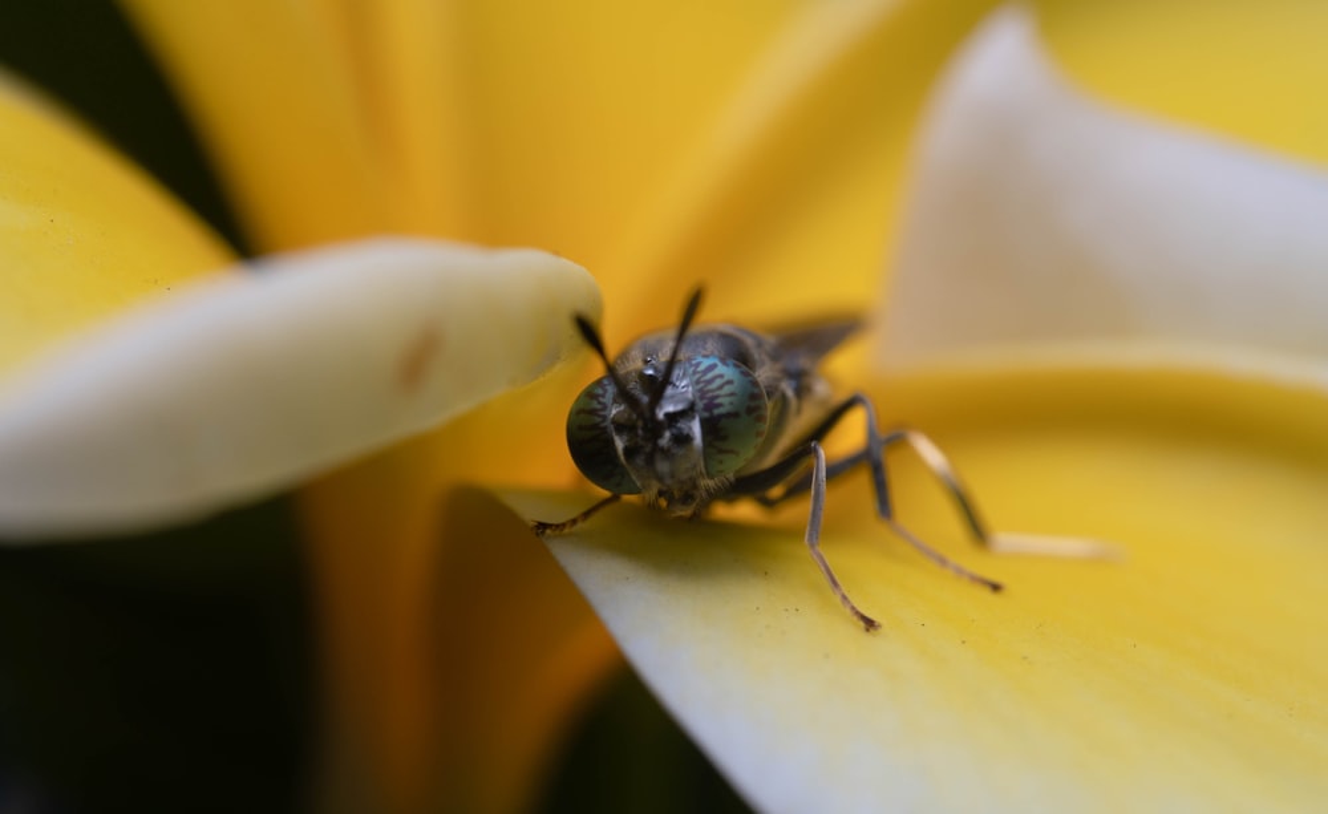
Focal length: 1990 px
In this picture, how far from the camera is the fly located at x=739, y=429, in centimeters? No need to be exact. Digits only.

4

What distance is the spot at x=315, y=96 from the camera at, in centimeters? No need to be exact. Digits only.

5

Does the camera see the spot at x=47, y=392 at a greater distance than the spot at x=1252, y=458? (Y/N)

N

